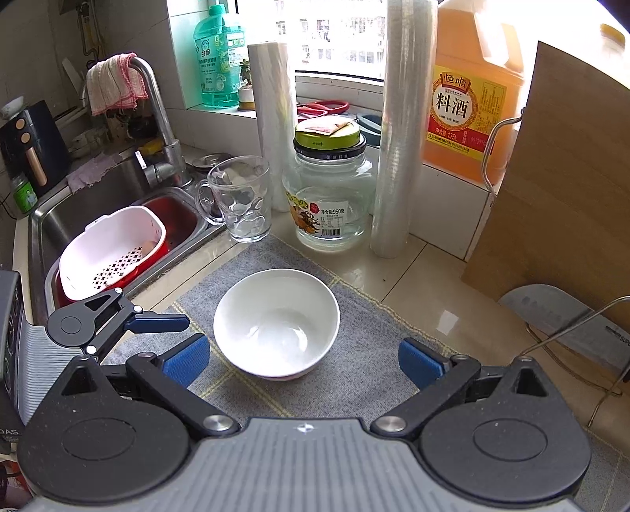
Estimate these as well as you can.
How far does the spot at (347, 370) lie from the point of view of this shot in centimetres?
The spot at (347, 370) sits 26.1 cm from the camera.
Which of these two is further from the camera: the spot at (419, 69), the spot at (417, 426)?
Of the spot at (419, 69) and the spot at (417, 426), the one sitting further away is the spot at (419, 69).
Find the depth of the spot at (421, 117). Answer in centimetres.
The camera is separated from the spot at (421, 117) by 23.4 cm.
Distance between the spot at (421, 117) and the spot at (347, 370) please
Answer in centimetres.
Taking depth into account, the spot at (421, 117) and the spot at (347, 370) are 24.9 cm apart.
